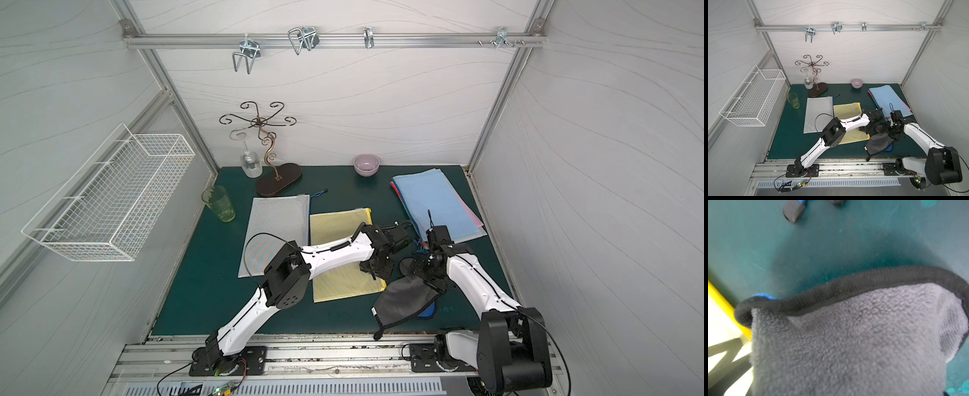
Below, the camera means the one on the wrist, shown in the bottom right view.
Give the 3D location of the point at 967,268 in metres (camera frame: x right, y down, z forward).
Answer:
(0.092, -0.020, 0.082)

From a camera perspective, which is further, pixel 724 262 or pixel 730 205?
pixel 724 262

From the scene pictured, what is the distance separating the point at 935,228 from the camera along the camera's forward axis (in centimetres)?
8.1

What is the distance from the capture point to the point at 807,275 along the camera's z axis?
0.12 meters

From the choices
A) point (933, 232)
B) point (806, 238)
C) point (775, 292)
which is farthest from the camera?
point (775, 292)

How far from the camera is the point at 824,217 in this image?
3.91 inches

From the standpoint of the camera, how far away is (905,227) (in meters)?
0.09

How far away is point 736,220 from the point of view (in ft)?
0.40

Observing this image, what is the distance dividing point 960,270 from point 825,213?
10.7cm

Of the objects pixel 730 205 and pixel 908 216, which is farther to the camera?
pixel 730 205

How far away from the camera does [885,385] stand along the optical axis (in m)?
0.07

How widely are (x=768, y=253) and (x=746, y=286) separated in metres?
0.05

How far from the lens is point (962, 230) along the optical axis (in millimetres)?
77

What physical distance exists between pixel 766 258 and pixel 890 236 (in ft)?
0.36

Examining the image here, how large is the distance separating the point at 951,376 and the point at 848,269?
13.5 cm

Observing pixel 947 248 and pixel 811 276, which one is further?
pixel 811 276

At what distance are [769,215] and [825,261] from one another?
57 mm

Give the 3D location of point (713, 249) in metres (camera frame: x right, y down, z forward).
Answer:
(-0.124, -0.045, 0.141)

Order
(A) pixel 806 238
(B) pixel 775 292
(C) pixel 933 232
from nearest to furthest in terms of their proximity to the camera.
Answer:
1. (C) pixel 933 232
2. (A) pixel 806 238
3. (B) pixel 775 292

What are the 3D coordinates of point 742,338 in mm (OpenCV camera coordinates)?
(-112, 45, 161)

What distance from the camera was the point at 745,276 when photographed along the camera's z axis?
141 millimetres

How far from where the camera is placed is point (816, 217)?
10.1 centimetres
